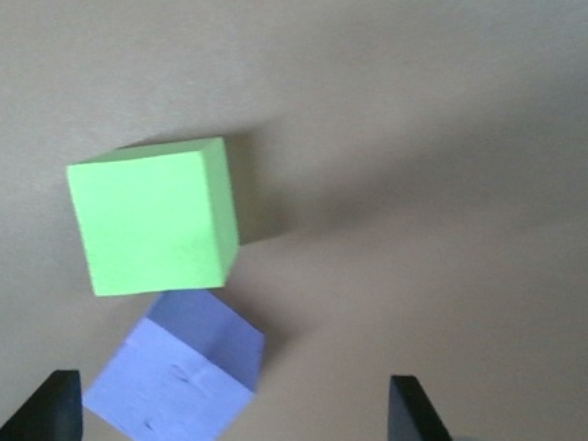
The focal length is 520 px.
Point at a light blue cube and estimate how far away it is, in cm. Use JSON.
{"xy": [181, 376], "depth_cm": 23.9}
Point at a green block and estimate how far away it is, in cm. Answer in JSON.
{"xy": [154, 204], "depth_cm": 22.2}
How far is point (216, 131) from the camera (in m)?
0.270
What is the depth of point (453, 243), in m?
0.274
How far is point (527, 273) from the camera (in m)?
0.275
